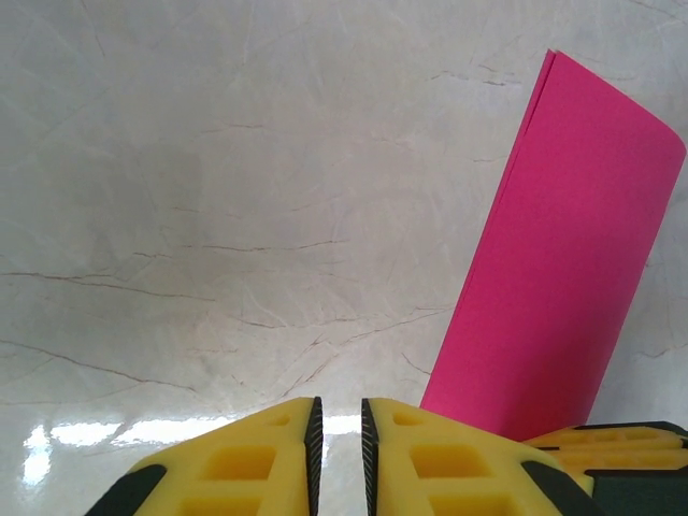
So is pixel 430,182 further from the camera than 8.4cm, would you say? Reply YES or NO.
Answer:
YES
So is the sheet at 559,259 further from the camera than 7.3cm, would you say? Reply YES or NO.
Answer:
YES
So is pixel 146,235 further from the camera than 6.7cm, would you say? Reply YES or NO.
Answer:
YES
